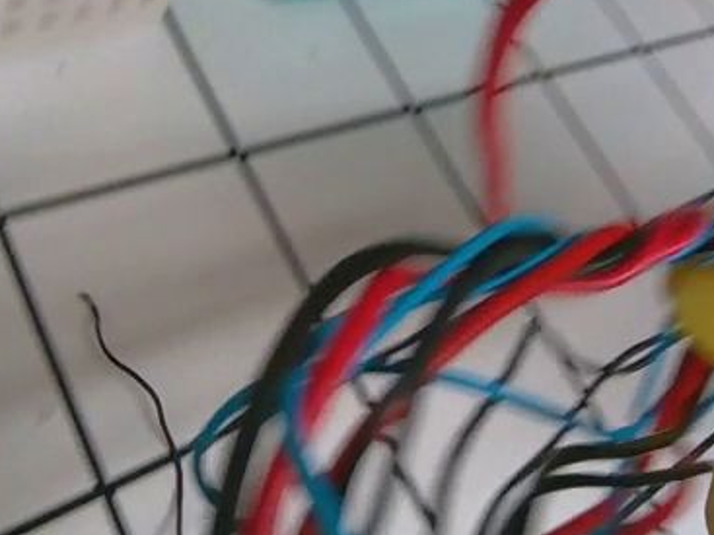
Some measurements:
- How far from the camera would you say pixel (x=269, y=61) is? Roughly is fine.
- 35 cm
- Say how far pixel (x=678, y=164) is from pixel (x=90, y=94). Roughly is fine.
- 33 cm
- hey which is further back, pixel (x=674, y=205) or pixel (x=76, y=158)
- pixel (x=674, y=205)
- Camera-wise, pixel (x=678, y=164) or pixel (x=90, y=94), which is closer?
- pixel (x=90, y=94)
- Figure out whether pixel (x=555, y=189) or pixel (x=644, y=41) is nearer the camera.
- pixel (x=555, y=189)
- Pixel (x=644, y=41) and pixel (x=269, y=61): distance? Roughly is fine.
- 27 cm
